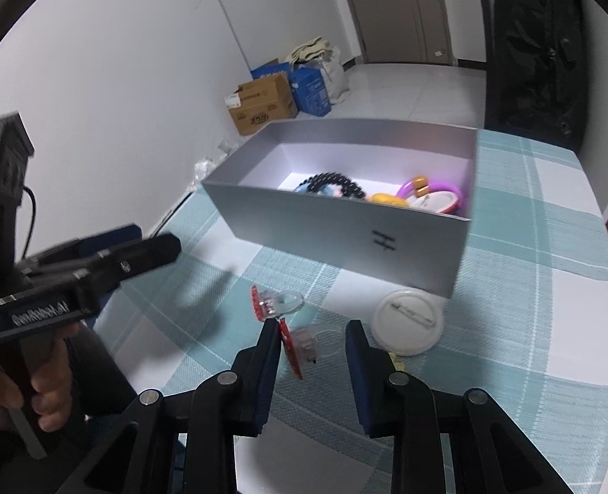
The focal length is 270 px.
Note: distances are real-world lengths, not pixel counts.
distance from the point at column 292, row 247 to the point at column 362, row 32 is roughly 260 cm
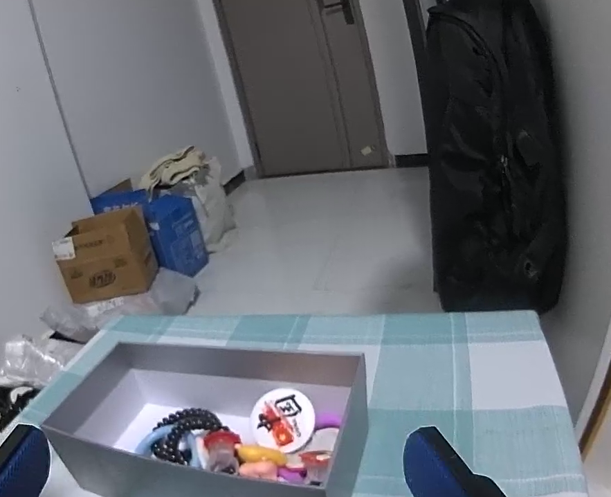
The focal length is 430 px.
distance from the point at column 77, row 400 to the point at column 65, row 106 is roughly 136 cm
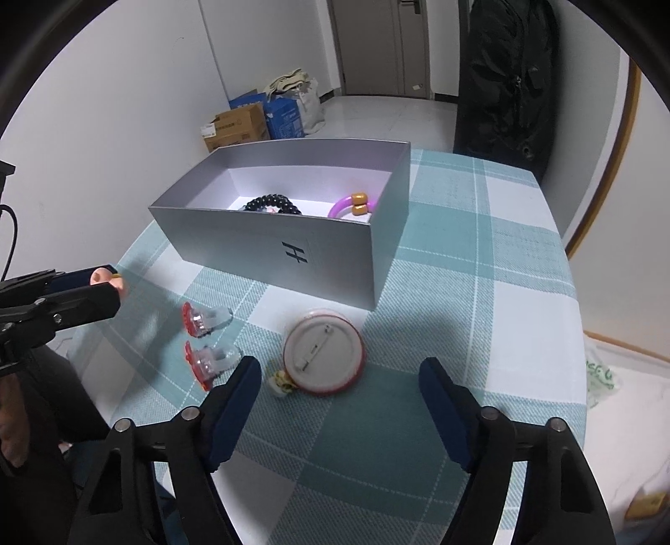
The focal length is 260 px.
distance from the point at column 425, row 95 to the point at column 398, row 349 is roughly 252 cm
